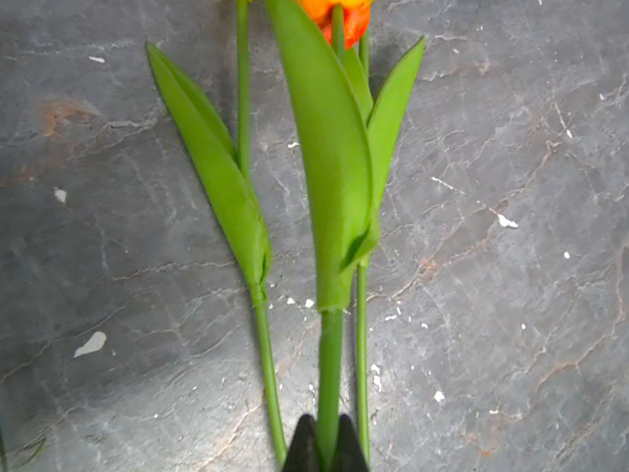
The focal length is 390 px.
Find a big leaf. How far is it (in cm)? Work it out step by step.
Pixel: (231, 194)
Edge pixels: (171, 61), (266, 275)
Span in pixels = √((266 - 171)² + (275 - 61)²) = 234 px
True span ≈ 9.5 cm
Distance from the camera = focal length × true span / span in pixels = 390 × 9.5 / 234 = 15.8 cm
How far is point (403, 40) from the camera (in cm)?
21.9
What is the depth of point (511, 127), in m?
0.247
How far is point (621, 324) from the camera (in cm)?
27.1
